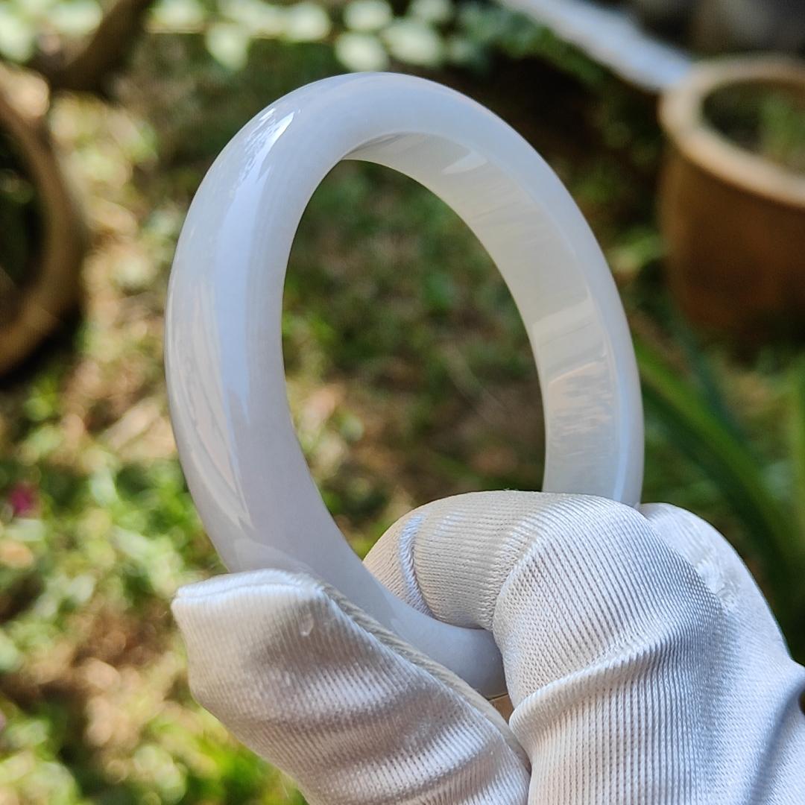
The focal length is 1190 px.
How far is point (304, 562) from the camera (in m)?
0.130
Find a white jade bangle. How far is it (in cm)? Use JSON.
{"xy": [248, 324], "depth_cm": 12.5}
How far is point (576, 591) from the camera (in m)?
0.139
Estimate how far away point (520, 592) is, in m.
0.144
